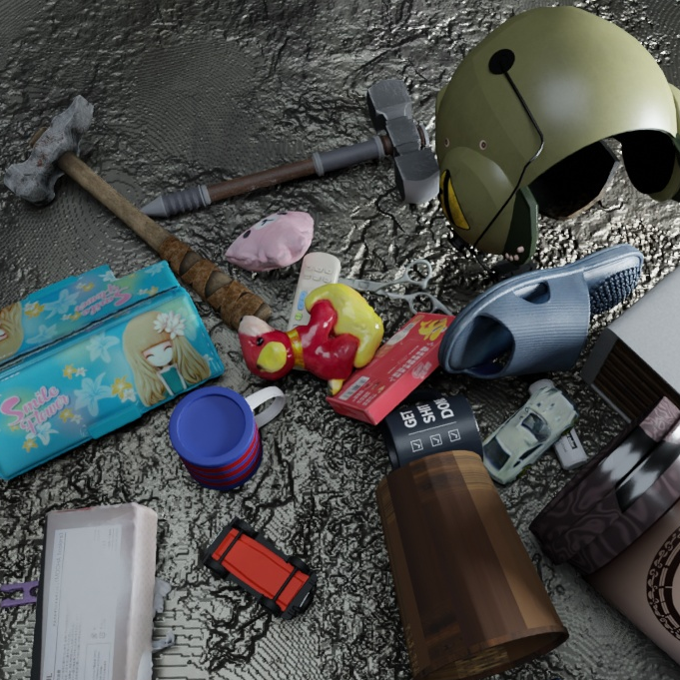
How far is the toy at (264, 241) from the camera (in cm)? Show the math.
Edges: (225, 252), (313, 234)
Real span across the view ≈ 9.0 cm
Span in pixels = √((313 − 225)² + (252 − 234)²) = 90 px
Focal length ≈ 920 px
Distance = focal length × real span ÷ span in pixels = 920 × 9.0 ÷ 90 = 92.0 cm
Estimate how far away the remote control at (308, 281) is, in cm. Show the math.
Edges: (323, 252), (305, 325)
Real span across the view ≈ 7.5 cm
Span in pixels = √((323 − 305)² + (325 − 252)²) = 75 px
Distance = focal length × real span ÷ span in pixels = 920 × 7.5 ÷ 75 = 92.0 cm
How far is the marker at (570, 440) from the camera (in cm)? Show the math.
Edges: (538, 379), (577, 467)
Real span across the view ≈ 9.3 cm
Span in pixels = √((577 − 538)² + (467 − 379)²) = 96 px
Distance = focal length × real span ÷ span in pixels = 920 × 9.3 ÷ 96 = 89.1 cm
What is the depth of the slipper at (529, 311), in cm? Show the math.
Edges: (440, 344), (637, 283)
Real span across the view ≈ 19.4 cm
Span in pixels = √((637 − 440)² + (344 − 283)²) = 206 px
Distance = focal length × real span ÷ span in pixels = 920 × 19.4 ÷ 206 = 86.6 cm
